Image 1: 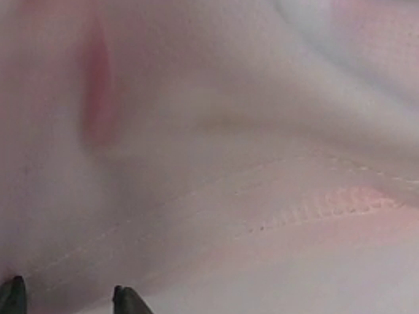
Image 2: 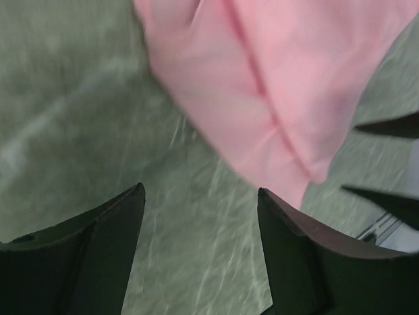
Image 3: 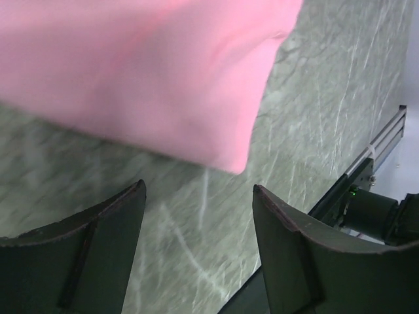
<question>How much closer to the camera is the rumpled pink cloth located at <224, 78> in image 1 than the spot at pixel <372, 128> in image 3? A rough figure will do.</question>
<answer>31 cm.</answer>
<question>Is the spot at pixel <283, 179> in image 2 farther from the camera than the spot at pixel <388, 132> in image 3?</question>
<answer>No.</answer>
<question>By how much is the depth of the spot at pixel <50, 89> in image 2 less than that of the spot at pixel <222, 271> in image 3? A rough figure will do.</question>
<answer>9 cm.</answer>
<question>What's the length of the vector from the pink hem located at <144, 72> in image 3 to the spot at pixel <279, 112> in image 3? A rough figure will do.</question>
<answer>14 cm.</answer>
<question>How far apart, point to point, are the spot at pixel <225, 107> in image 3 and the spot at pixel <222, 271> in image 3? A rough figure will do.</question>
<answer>15 cm.</answer>
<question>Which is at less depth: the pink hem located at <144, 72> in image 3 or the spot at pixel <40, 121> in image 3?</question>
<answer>The spot at pixel <40, 121> in image 3.</answer>
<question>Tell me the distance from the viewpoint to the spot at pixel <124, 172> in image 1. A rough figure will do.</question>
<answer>14 cm.</answer>
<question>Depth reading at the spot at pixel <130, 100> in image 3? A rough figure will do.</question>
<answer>14 cm.</answer>
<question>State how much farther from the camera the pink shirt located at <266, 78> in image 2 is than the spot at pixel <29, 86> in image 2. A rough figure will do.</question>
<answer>11 cm.</answer>
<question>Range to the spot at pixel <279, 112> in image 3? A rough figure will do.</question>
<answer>23 cm.</answer>
